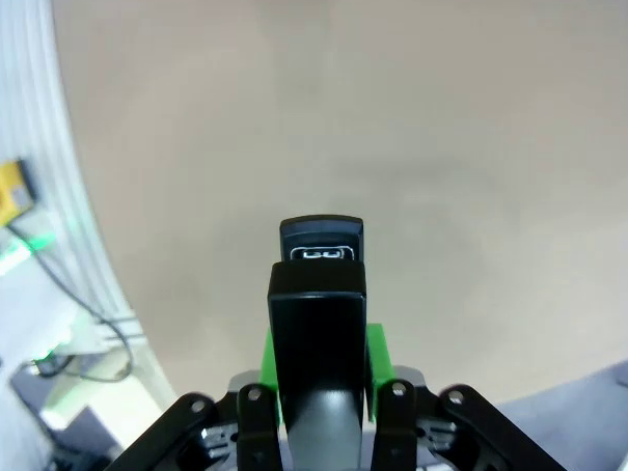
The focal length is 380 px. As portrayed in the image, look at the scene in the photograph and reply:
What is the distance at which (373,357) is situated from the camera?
128 millimetres

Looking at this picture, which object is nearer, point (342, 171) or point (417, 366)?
point (342, 171)

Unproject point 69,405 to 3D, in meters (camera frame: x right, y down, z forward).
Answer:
(-0.435, 0.297, 0.519)

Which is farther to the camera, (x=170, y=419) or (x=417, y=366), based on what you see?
(x=417, y=366)

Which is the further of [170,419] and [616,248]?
[616,248]

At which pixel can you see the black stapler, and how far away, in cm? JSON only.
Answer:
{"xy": [318, 298], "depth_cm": 10.6}

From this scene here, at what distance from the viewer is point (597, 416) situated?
1461 mm

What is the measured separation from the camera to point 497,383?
1.174 ft

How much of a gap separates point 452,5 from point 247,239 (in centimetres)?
25.2

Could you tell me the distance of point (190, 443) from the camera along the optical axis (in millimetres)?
96

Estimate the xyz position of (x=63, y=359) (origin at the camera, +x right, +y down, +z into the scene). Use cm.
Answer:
(-45.0, 22.0, 54.6)

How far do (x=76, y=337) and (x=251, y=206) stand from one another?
435 millimetres

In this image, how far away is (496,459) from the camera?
3.15 inches

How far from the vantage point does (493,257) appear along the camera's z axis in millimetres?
307

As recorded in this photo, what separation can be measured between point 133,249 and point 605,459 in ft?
9.356

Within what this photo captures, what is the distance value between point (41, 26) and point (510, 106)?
58.5cm

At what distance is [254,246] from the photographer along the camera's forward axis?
1.034 feet

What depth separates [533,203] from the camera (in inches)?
11.30
